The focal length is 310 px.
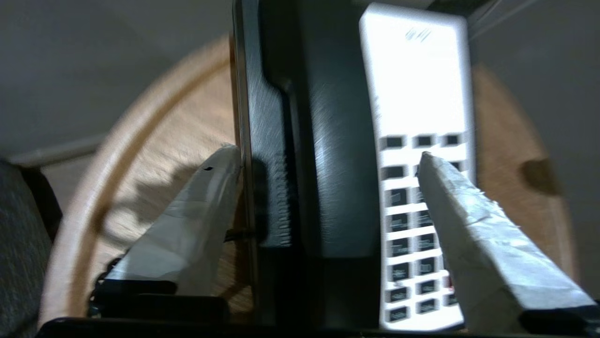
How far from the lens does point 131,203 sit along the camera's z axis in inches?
7.25

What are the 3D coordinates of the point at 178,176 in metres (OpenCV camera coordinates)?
(-0.080, 0.001, 0.195)

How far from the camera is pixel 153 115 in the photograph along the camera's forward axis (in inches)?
7.52

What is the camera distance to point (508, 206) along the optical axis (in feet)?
0.933

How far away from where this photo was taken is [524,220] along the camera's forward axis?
291 mm

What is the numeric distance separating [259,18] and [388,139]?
105 mm

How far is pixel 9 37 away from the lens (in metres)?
0.249

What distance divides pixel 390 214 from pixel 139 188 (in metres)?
0.157

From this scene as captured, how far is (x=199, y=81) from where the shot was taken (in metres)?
0.202

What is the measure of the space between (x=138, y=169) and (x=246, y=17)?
4.35 inches

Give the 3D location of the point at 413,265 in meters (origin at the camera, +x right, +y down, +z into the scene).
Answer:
(0.073, 0.060, 0.200)

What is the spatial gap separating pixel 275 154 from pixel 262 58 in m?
0.053

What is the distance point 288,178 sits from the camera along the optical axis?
168 millimetres

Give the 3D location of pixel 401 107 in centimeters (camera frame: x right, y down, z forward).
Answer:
(6.4, -4.4, 19.9)

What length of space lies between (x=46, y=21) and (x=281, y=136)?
240 millimetres

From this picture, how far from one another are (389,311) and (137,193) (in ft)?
0.571

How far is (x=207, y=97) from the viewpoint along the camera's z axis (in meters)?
0.203

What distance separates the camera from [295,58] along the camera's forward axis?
163 millimetres
